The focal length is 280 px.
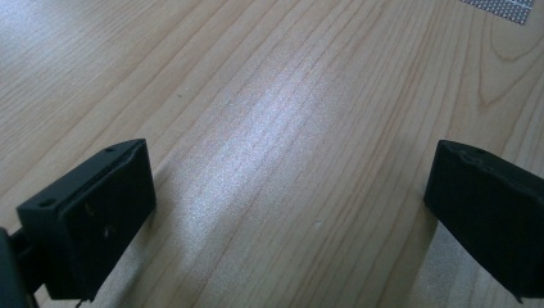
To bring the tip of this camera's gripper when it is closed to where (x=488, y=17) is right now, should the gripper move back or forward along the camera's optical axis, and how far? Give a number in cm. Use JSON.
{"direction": "forward", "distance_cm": 2.0}

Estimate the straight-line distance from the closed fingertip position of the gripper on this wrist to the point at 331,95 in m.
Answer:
0.030

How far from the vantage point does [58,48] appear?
12.0cm

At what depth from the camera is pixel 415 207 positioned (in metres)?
0.097

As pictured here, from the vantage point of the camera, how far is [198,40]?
123mm

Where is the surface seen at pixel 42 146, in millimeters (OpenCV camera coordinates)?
(-85, -3, 103)

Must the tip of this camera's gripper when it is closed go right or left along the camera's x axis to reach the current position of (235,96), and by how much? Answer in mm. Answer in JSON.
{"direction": "left", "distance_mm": 25}

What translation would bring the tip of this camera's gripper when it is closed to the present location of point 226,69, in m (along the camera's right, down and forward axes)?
(-0.029, -0.037, 0.006)

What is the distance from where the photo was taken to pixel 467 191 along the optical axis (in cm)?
7.0

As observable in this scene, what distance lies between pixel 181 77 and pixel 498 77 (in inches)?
5.31

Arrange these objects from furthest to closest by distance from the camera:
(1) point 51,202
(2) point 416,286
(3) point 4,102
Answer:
(3) point 4,102 → (2) point 416,286 → (1) point 51,202

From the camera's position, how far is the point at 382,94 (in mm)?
114

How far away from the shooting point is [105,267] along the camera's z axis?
0.211 ft

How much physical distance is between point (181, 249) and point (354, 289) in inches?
2.22

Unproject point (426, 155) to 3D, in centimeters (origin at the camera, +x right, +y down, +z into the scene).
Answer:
(5.8, 0.1, 10.4)

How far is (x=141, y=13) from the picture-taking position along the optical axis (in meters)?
0.129

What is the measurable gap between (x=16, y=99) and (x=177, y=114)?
2.58 inches

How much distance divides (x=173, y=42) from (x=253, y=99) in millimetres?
46

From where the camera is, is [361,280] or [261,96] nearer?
[361,280]

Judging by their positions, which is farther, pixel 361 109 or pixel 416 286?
pixel 361 109

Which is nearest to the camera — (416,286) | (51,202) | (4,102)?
(51,202)

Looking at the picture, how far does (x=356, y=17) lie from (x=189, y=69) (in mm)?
81

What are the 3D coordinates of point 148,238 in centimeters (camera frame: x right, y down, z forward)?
(-4.1, 2.8, 9.1)

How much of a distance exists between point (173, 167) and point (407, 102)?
95 mm

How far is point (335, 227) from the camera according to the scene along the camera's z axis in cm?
9.4

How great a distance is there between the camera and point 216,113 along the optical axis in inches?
4.31

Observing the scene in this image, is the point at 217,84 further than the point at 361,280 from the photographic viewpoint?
Yes
